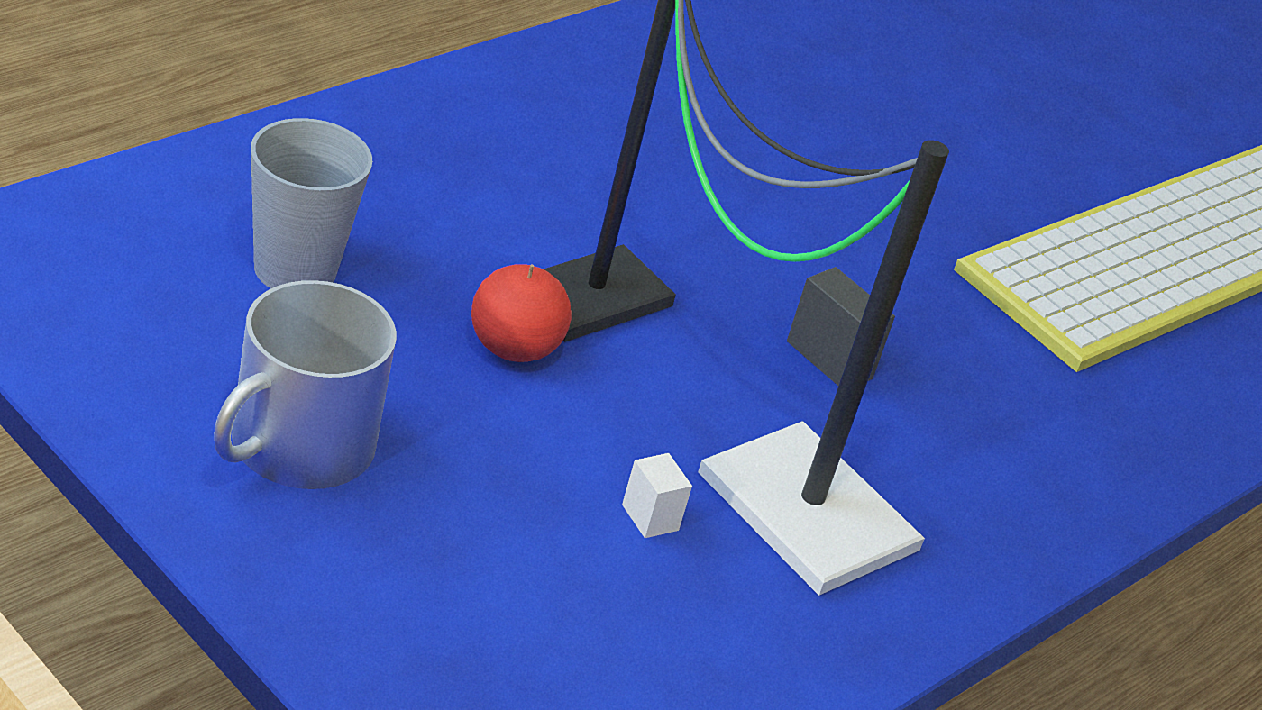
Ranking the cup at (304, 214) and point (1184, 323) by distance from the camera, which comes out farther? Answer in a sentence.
Of the cup at (304, 214) and point (1184, 323), the one farther from the camera is point (1184, 323).
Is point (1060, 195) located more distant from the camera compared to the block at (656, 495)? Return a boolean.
True
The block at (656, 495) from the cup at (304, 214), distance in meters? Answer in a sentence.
Measured in 3D, the distance from the block at (656, 495) to the cup at (304, 214) is 0.30 m.
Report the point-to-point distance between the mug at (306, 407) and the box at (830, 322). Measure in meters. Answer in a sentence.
The straight-line distance between the mug at (306, 407) and the box at (830, 322) is 0.40 m.
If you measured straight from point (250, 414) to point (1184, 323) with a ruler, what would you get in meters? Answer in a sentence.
From point (250, 414) to point (1184, 323) it is 0.74 m.
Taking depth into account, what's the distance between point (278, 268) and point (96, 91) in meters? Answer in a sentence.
Measured point to point, point (278, 268) and point (96, 91) are 1.31 m apart.
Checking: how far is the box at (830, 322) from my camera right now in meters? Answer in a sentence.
The camera is separated from the box at (830, 322) by 1.61 m.
